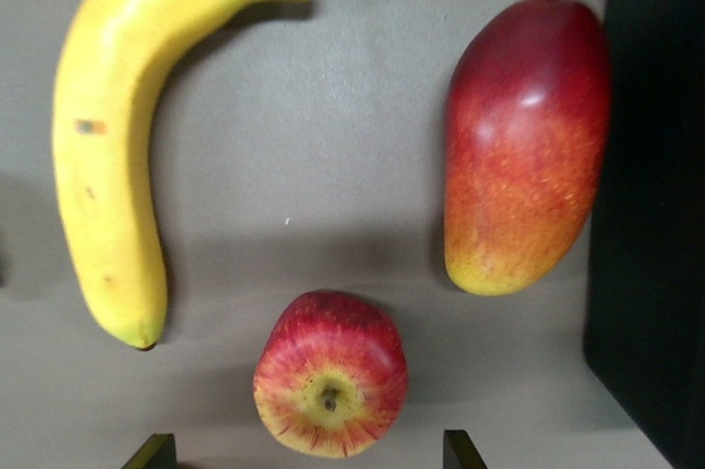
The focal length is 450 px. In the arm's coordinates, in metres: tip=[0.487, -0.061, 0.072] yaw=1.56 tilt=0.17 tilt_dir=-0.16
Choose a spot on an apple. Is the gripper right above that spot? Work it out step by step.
Apple: pixel (330, 376)
Where the gripper would land: (316, 410)
Offset right in the image ≈ 0.006 m
Offset up in the image ≈ 0.014 m
Image right, in the arm's axes = (cos(yaw), sin(yaw)) = (cos(1.56), sin(1.56)) = (0.011, 1.000)
Image up, in the arm's axes = (-sin(yaw), cos(yaw)) = (-1.000, 0.011)
Move = offset right × image right + offset up × image up = 0.006 × (0.011, 1.000) + 0.014 × (-1.000, 0.011) = (-0.014, 0.006) m
Target = tip + move = (0.487, -0.061) + (-0.014, 0.006) = (0.473, -0.055) m
Length of the move = √((-0.014)² + 0.006²) = 0.015 m
Lined up (within 0.02 m)? 0.015 < 0.02, so yes
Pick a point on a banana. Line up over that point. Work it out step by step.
Banana: pixel (131, 32)
Where the gripper would land: (316, 410)
Offset right in the image ≈ -0.070 m
Offset up in the image ≈ 0.149 m
Image right, in the arm's axes = (cos(yaw), sin(yaw)) = (cos(1.56), sin(1.56)) = (0.011, 1.000)
Image up, in the arm's axes = (-sin(yaw), cos(yaw)) = (-1.000, 0.011)
Move = offset right × image right + offset up × image up = -0.070 × (0.011, 1.000) + 0.149 × (-1.000, 0.011) = (-0.150, -0.068) m
Target = tip + move = (0.487, -0.061) + (-0.150, -0.068) = (0.337, -0.129) m
Length of the move = √((-0.150)² + (-0.068)²) = 0.165 m
Lined up already (within 0.02 m)? 0.165 ≥ 0.02, so no
